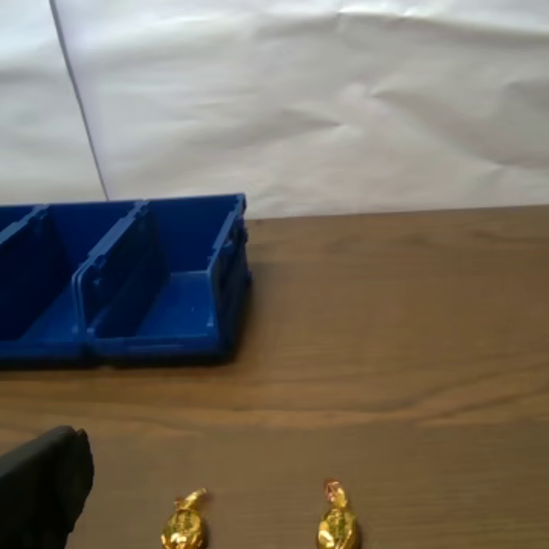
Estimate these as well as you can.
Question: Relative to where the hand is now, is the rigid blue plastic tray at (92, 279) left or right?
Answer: Left.

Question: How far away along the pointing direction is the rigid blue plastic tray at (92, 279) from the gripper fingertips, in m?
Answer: 0.24 meters.

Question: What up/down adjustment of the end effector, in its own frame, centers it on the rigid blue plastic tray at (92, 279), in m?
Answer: 0.10 meters down.

